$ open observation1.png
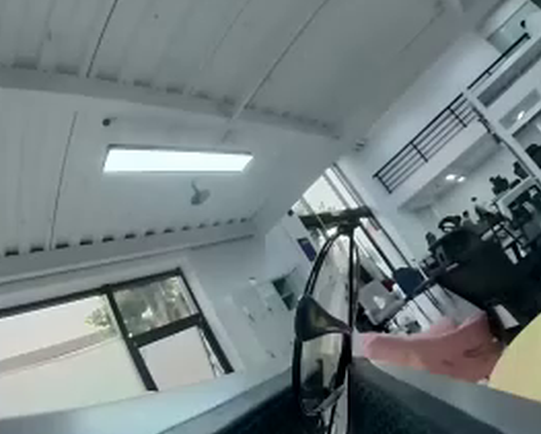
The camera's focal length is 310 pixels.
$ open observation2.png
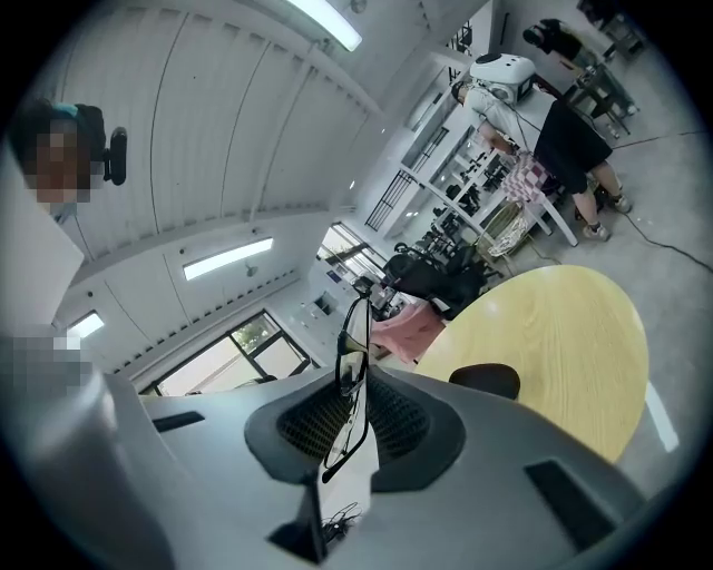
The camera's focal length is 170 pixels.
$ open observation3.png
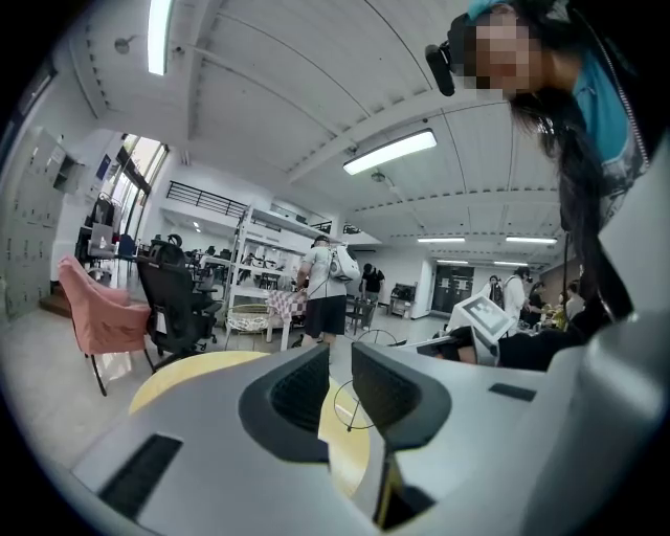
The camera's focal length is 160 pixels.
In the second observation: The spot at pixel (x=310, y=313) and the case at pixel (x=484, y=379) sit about 3.2 meters from each other.
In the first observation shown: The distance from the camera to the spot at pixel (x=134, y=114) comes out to 2.1 meters.
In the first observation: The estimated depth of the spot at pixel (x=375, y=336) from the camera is 1.6 meters.
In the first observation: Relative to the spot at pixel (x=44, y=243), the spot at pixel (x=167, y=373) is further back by 0.4 meters.
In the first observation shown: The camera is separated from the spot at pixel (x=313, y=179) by 3.9 meters.
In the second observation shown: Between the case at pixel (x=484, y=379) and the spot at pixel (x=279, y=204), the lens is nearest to the case at pixel (x=484, y=379).
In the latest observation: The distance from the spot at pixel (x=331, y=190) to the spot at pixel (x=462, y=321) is 3.4 meters.
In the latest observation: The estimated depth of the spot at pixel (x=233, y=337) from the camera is 1.8 meters.
